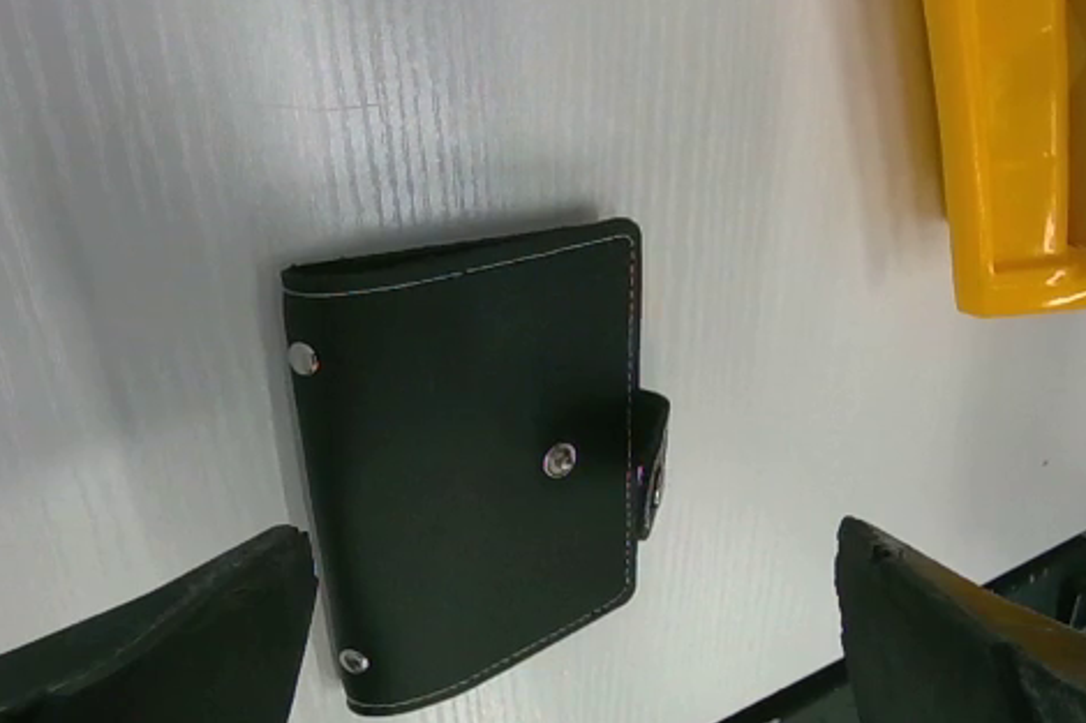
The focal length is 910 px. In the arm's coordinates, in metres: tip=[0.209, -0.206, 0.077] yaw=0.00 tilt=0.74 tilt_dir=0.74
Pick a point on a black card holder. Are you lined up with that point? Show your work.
Black card holder: pixel (484, 435)
Going straight down, the gripper lands at: (437, 445)
Offset right in the picture ≈ 0.011 m
Offset up in the picture ≈ 0.000 m
Picture right, in the arm's axes = (cos(yaw), sin(yaw)) = (cos(0.00), sin(0.00)) = (1.000, 0.000)
Picture up, in the arm's axes = (-sin(yaw), cos(yaw)) = (0.000, 1.000)
Move = offset right × picture right + offset up × picture up = 0.011 × (1.000, 0.000) + 0.000 × (0.000, 1.000) = (0.011, 0.000) m
New position = tip + move = (0.209, -0.206) + (0.011, 0.000) = (0.220, -0.206) m
Distance to move = √(0.011² + 0.000²) = 0.011 m
Lined up (within 0.02 m)? 0.011 < 0.02, so yes
